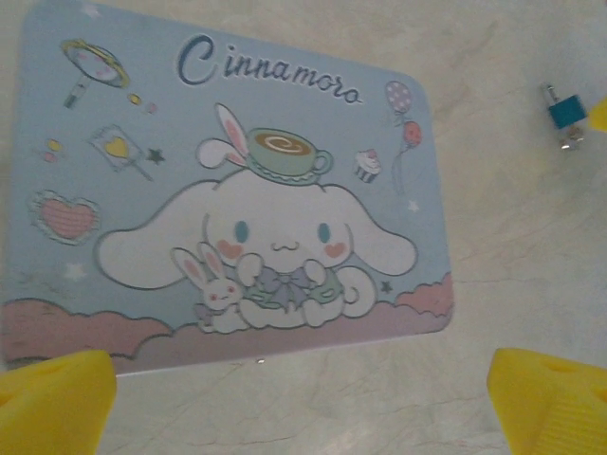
the tin at pixel column 229, row 190 vertical displacement from fingertip boresight, wrist camera (millimetres; positive means up) = 24
end effector to the tin at pixel column 229, row 190 axial (millimetres) = 63
the tin at pixel column 229, row 190 left or right of hand = left
